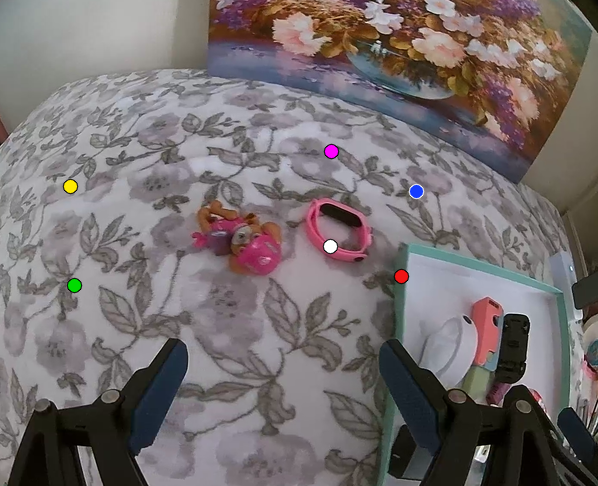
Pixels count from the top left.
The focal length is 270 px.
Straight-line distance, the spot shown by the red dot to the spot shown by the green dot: 299 millimetres.
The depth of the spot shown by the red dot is 209 millimetres.
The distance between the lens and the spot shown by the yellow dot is 235 millimetres.
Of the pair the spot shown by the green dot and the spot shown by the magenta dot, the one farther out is the spot shown by the magenta dot.
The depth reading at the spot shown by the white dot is 222 millimetres.
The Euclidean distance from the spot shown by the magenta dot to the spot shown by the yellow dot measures 331 millimetres.
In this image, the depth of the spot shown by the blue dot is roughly 291 millimetres.
